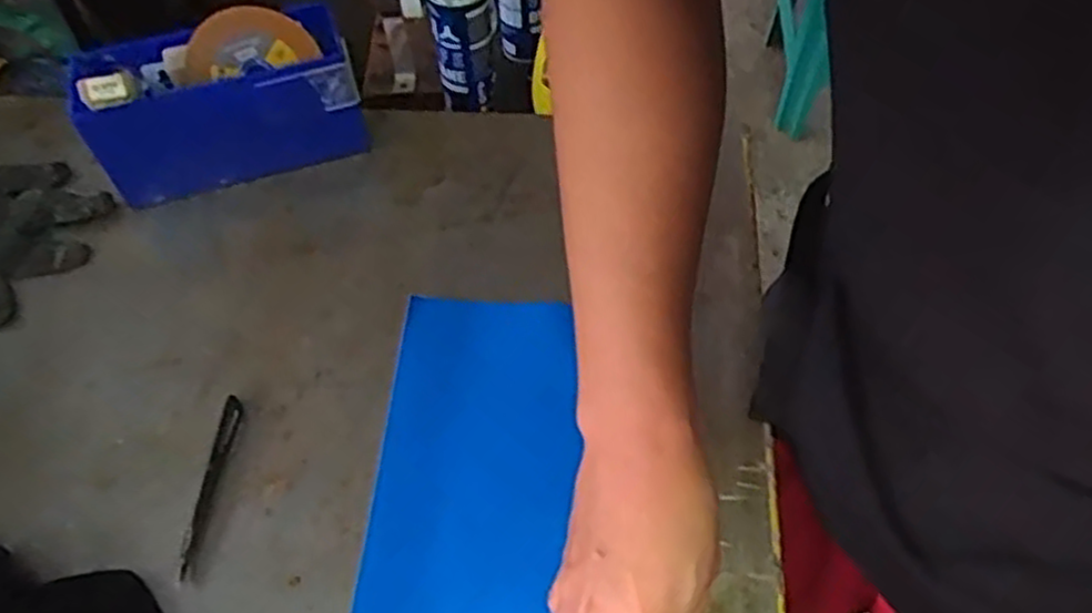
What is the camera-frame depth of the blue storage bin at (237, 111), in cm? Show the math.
Edges: (81, 138), (353, 70)
Real span across the line of sight ≈ 22.9 cm
Span in the image = √((353 - 81)² + (138 - 70)²) = 280 px
Focal length ≈ 840 px
Depth = focal length · real span / span in the image = 840 · 22.9 / 280 = 68.7 cm
